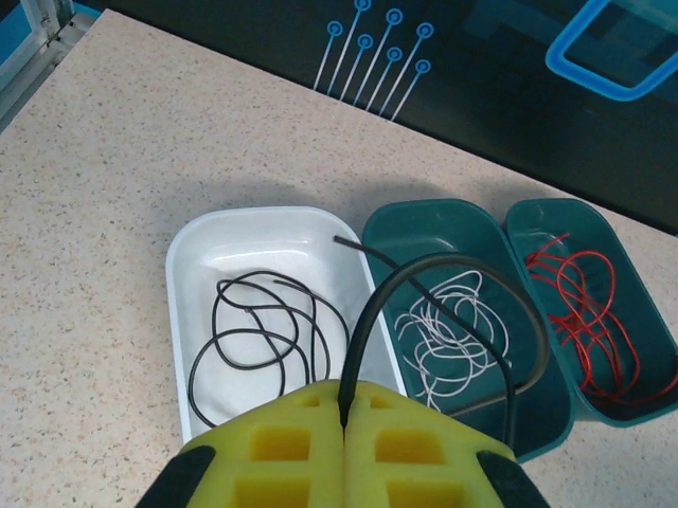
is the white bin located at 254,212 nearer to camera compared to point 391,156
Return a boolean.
true
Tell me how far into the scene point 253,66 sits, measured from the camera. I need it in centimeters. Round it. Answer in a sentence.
The distance from the camera to point 253,66 is 52 centimeters.
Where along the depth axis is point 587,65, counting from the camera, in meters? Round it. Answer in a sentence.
From where the picture was taken, point 587,65 is about 0.45 meters away.
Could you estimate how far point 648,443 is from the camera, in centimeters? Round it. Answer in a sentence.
The depth of point 648,443 is 45 centimeters.
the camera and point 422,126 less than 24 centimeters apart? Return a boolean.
false
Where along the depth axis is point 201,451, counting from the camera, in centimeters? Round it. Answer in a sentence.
The range from the camera to point 201,451 is 6 centimeters.
